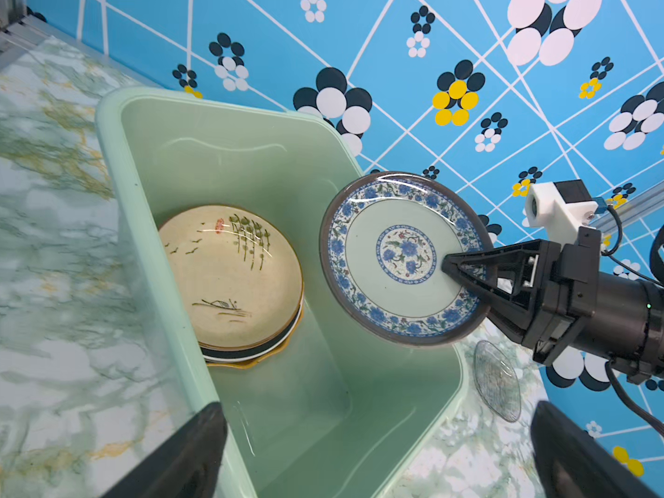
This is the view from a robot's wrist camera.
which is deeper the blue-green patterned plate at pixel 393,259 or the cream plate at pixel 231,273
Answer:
the cream plate
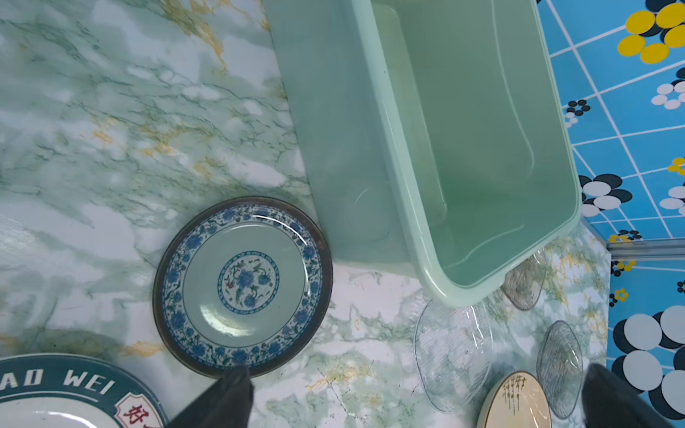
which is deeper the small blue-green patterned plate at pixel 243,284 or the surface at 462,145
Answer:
the surface at 462,145
